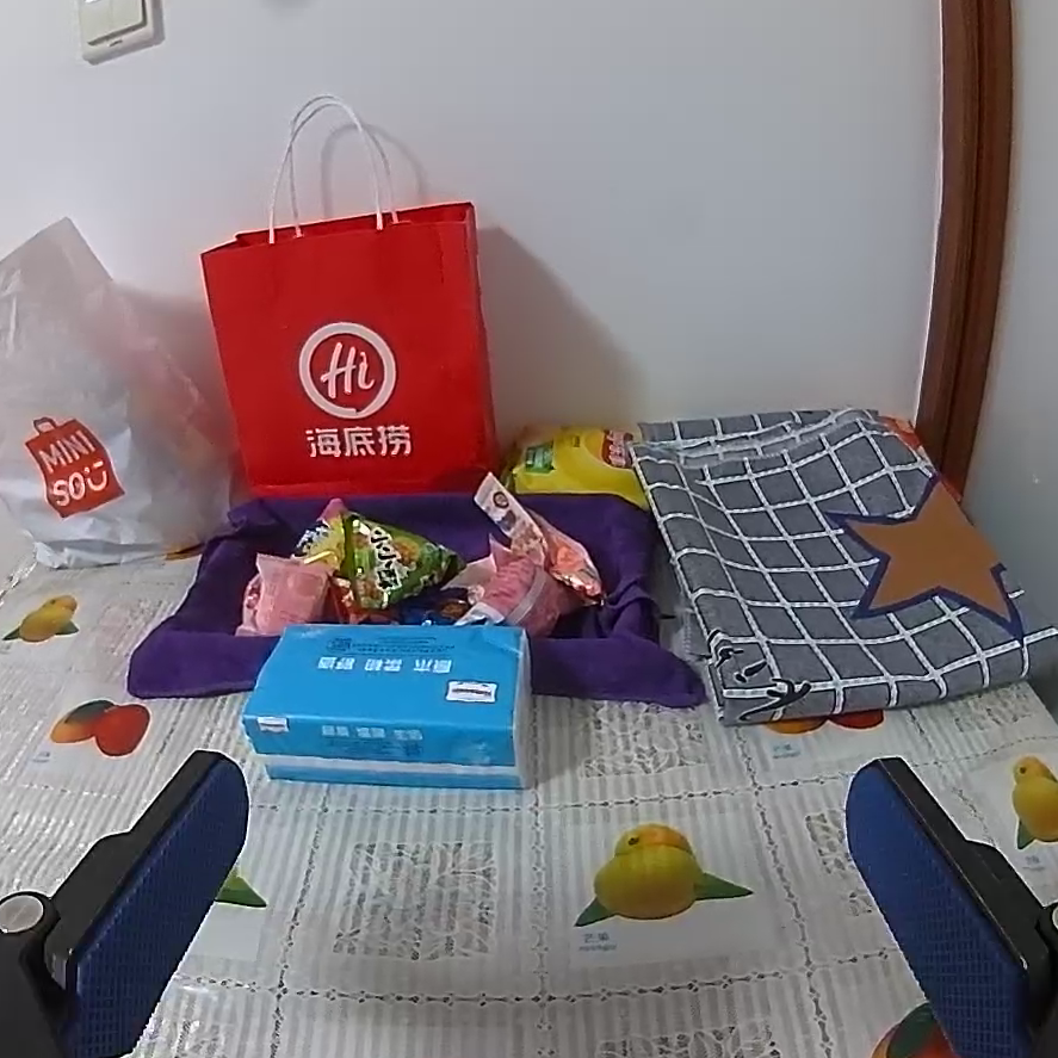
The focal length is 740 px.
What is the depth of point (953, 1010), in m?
0.07
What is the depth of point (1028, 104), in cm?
46.1
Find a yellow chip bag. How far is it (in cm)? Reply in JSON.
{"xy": [576, 459], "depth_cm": 65.8}
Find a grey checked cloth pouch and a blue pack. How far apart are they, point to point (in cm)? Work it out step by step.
Grey checked cloth pouch: pixel (841, 583), depth: about 51.6 cm
Blue pack: pixel (351, 701), depth: about 38.2 cm
Offset in the image plane: about 32.9 cm
Depth offset = 51.6 - 38.2 = 13.4 cm
Distance = sqrt(offset in the image plane^2 + depth offset^2) = sqrt(32.9^2 + 13.4^2) = 35.5 cm
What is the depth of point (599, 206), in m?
0.61
